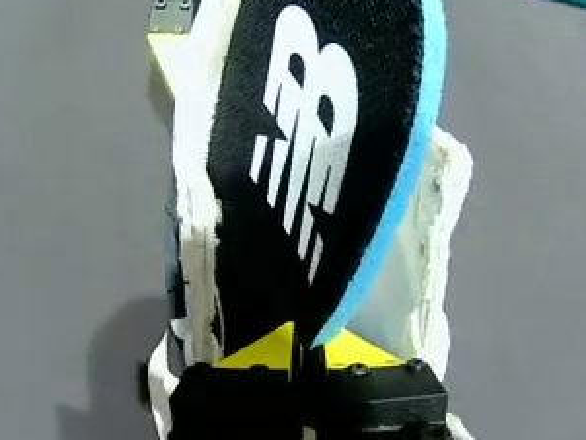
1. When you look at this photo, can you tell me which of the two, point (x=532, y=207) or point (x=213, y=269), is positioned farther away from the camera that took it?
Point (x=532, y=207).
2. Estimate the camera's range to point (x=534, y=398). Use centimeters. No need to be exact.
20 cm.
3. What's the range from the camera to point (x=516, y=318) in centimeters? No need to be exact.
21 cm.
